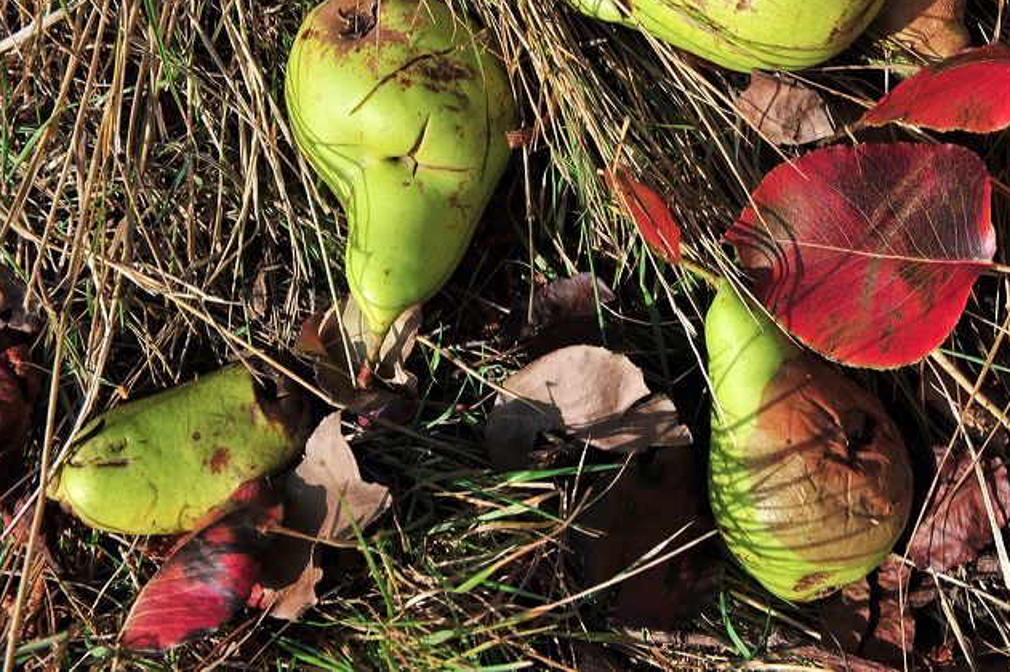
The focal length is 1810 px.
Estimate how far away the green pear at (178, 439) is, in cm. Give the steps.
Opposite edges: (49, 499), (308, 403)
Physical size ≈ 7.8 cm
Size in the image = √((308 - 49)² + (499 - 403)²) = 276 px
Depth = focal length · physical size / size in the image = 1810 · 7.8 / 276 = 51.2 cm
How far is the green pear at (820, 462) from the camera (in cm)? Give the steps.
Opposite edges: (720, 284), (820, 598)
Physical size ≈ 9.2 cm
Size in the image = √((820 - 720)² + (598 - 284)²) = 330 px
Depth = focal length · physical size / size in the image = 1810 · 9.2 / 330 = 50.5 cm
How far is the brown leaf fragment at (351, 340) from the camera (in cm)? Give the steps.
Opposite edges: (295, 342), (415, 342)
Physical size ≈ 3.5 cm
Size in the image = 415 - 295 = 120 px
Depth = focal length · physical size / size in the image = 1810 · 3.5 / 120 = 52.8 cm
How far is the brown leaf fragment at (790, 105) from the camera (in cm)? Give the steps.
Opposite edges: (737, 109), (828, 110)
Physical size ≈ 2.7 cm
Size in the image = √((828 - 737)² + (110 - 109)²) = 91 px
Depth = focal length · physical size / size in the image = 1810 · 2.7 / 91 = 53.7 cm
